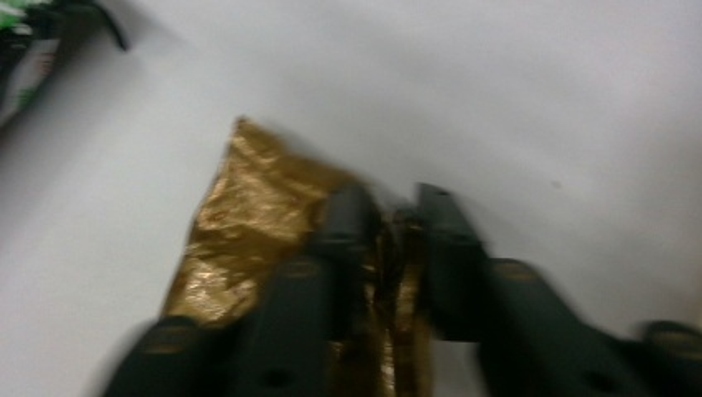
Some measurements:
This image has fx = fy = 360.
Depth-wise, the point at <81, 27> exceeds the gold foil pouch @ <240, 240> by 4.5 centimeters.
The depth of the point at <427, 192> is 9.5 centimeters.
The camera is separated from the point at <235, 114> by 12.0 centimeters.
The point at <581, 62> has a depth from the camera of 12.0 centimeters.
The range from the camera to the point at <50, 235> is 11.5 centimeters.
